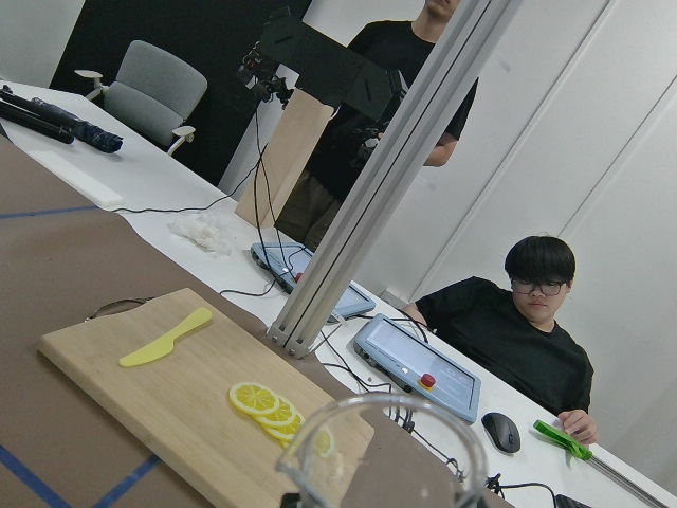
Compare the surface at column 446, row 188 with the surface at column 485, row 415: which one is closer to the camera?
Answer:
the surface at column 485, row 415
how about the surface at column 327, row 314, is it farther than 200 centimetres from the camera
Answer:
no
Tell me the distance from the viewpoint to the surface at column 126, row 227.
Answer:
80 centimetres
Say the depth of the surface at column 457, row 302.
Answer:
160 centimetres
How far away does the surface at column 222, row 256 sit from the point where this was shot?
Answer:
113 centimetres
